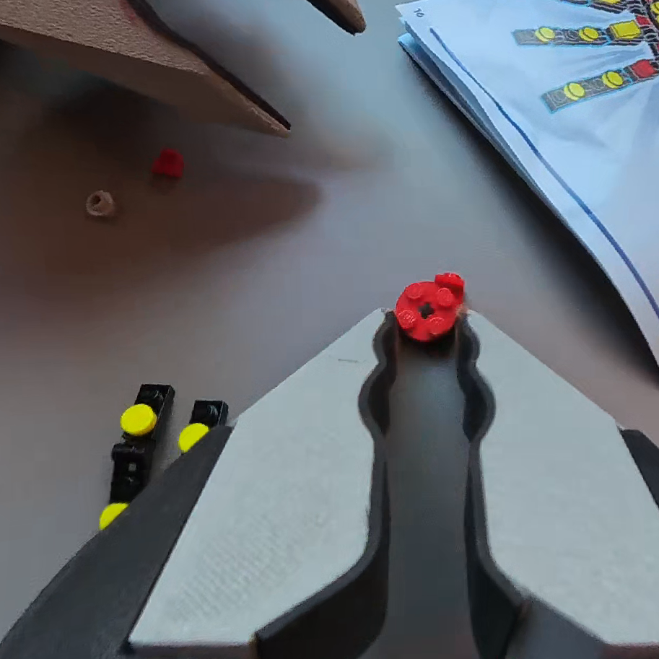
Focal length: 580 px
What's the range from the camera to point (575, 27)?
About 6.2 inches.
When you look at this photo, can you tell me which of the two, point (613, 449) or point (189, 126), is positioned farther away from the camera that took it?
It's point (189, 126).
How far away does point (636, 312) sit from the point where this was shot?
Approximately 5.1 inches.
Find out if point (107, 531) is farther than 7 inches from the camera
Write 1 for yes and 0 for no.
0
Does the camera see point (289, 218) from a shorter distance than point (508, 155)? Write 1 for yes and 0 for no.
0
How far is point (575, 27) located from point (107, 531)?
About 6.5 inches.
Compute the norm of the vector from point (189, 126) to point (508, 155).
The distance is about 3.9 inches.
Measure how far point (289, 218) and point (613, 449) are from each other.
Roughly 4.6 inches.
